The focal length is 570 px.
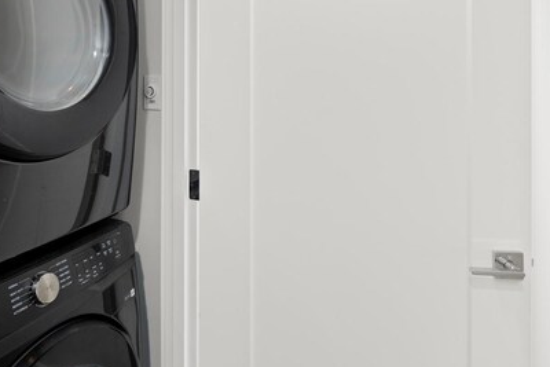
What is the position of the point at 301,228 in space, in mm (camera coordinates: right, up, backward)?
(69, -120, -1537)

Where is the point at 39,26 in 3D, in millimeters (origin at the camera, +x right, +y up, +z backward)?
(-419, 278, -958)

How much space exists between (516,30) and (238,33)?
69 cm

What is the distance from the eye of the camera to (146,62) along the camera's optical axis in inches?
59.4

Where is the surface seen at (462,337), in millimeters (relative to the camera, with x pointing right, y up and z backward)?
(473, -389, -1516)

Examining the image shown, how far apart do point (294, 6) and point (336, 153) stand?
40cm

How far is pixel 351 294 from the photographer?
1537 millimetres

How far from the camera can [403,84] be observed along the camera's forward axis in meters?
1.46

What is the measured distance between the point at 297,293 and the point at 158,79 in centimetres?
69

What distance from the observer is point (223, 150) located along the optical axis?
1541 millimetres

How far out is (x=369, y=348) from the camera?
1.55m

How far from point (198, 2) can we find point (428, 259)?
91 centimetres

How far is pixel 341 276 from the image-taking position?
1.53 meters

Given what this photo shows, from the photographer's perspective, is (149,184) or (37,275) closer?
(37,275)

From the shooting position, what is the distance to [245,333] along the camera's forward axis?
158cm

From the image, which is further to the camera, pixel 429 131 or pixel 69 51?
pixel 429 131

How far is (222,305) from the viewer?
159 centimetres

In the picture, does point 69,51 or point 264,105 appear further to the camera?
point 264,105

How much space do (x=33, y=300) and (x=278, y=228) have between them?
0.72 metres

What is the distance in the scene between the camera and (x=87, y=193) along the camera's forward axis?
1121mm

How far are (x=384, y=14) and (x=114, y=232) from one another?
86cm
